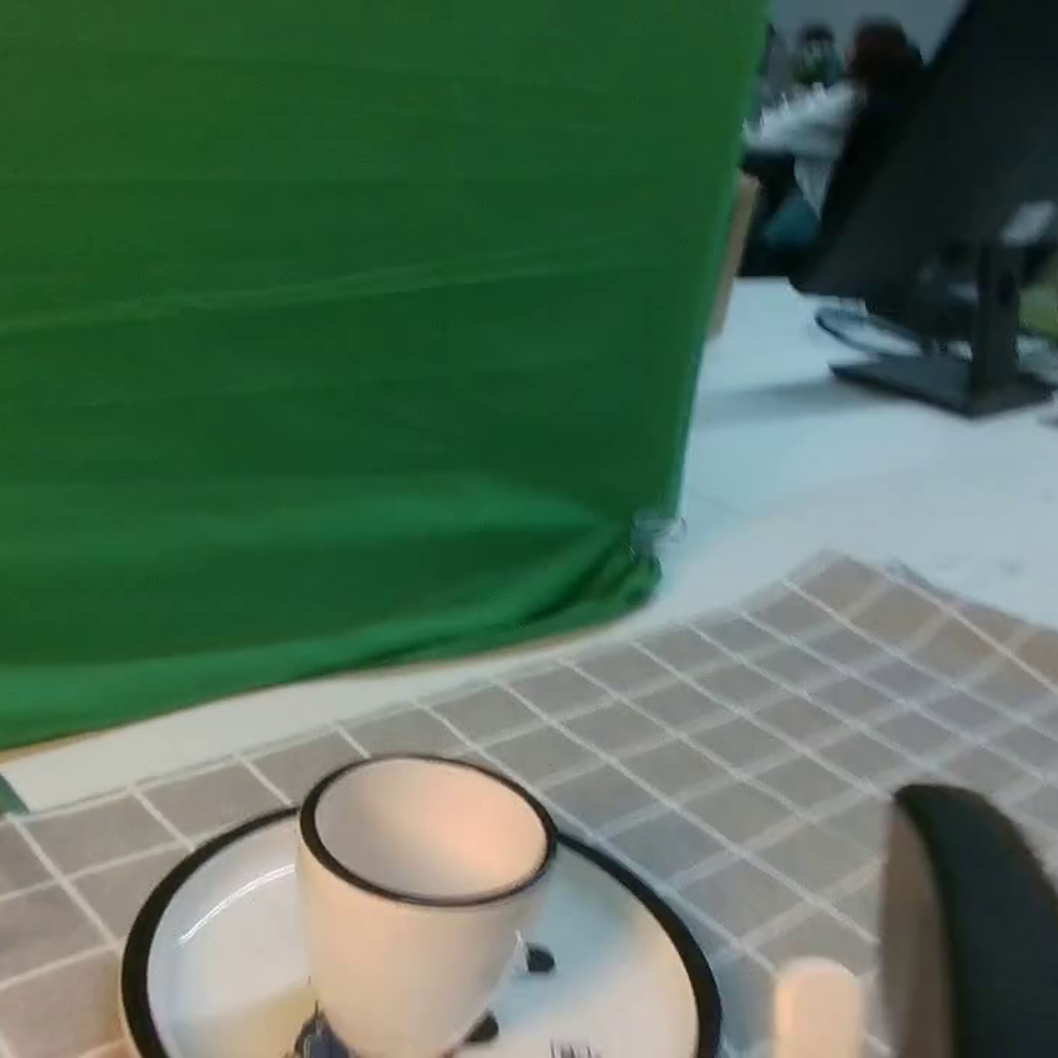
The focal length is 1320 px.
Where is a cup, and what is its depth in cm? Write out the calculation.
Pixel: (423, 832)
Edges: (300, 906), (538, 906)
Size in pixels = 538 - 300 = 238 px
Actual size: about 6.7 cm
Distance from the camera = focal length * actual size / size in pixels = 1320 * 6.7 / 238 = 37.2 cm
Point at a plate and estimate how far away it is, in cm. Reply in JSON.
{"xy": [213, 972], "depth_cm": 42.4}
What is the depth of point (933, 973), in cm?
9.8
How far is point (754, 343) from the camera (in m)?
1.484
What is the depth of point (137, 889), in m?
0.466
